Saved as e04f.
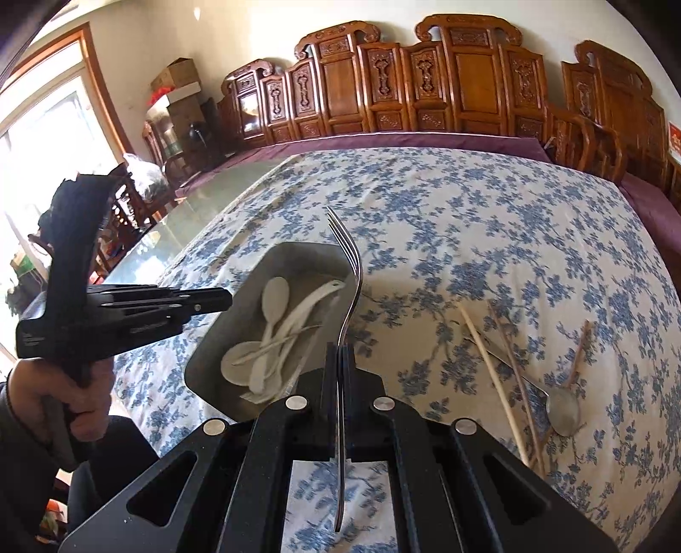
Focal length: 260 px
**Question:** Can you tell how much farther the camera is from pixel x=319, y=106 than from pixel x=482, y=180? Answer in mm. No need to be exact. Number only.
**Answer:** 808

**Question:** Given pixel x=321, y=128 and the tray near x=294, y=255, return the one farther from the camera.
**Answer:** pixel x=321, y=128

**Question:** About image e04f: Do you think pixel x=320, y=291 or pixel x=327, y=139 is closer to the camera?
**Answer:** pixel x=320, y=291

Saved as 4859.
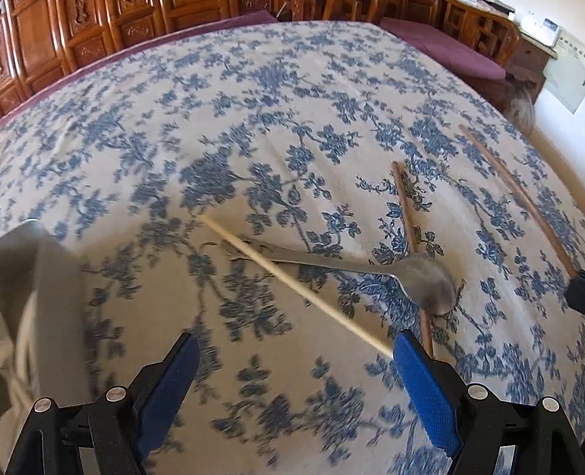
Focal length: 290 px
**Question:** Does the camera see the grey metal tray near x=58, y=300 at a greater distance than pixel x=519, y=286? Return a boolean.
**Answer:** false

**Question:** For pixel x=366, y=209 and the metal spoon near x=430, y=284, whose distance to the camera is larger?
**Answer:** pixel x=366, y=209

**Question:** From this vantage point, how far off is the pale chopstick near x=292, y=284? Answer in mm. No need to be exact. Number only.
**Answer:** 172

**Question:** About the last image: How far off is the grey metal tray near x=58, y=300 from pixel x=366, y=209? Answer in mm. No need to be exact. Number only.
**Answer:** 225

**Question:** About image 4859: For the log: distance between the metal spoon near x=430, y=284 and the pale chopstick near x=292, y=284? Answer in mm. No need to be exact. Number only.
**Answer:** 88

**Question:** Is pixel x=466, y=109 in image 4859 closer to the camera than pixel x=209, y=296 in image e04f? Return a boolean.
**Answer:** false

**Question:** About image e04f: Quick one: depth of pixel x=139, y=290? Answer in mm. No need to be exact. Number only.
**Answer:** 172

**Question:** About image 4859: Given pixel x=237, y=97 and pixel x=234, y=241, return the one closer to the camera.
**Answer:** pixel x=234, y=241

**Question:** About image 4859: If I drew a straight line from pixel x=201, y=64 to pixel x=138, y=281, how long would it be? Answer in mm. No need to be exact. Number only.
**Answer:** 352

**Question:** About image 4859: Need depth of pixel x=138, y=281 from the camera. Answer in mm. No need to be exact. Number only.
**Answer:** 175

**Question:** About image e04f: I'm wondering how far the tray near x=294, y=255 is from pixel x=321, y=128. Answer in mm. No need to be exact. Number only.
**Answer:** 1313

